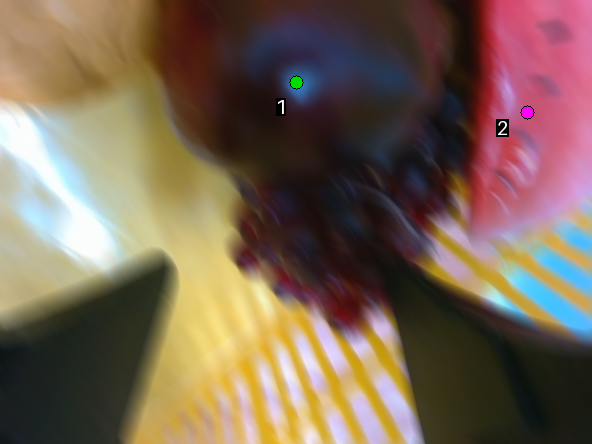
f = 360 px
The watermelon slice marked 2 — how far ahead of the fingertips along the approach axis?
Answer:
3.7 cm
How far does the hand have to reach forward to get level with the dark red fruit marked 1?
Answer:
0.5 cm
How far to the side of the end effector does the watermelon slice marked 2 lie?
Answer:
9.5 cm to the right
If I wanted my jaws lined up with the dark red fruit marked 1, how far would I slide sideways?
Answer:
0.7 cm to the right
